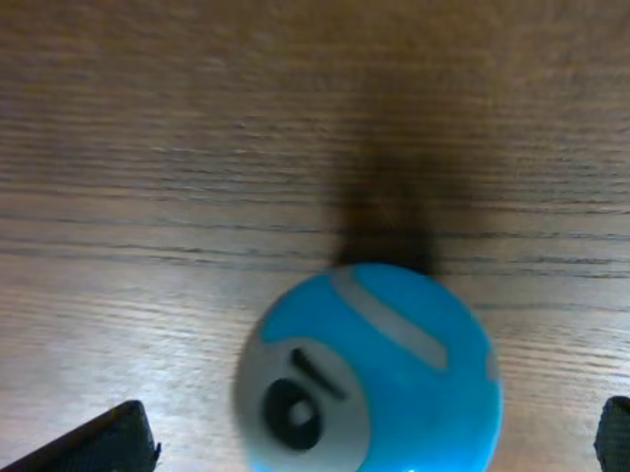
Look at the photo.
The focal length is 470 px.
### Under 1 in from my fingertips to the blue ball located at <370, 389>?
yes

